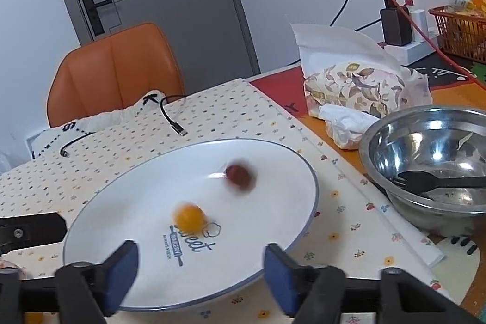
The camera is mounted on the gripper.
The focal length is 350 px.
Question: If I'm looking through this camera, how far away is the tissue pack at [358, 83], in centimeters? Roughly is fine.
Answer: about 33 centimeters

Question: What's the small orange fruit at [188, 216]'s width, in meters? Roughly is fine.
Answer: about 0.03 meters

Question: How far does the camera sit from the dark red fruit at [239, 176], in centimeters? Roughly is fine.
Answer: about 31 centimeters

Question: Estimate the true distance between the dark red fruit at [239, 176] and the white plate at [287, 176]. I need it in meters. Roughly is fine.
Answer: about 0.05 meters

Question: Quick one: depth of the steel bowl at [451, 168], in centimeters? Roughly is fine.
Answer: about 23 centimeters

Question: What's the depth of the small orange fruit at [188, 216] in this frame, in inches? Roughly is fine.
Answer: about 11 inches

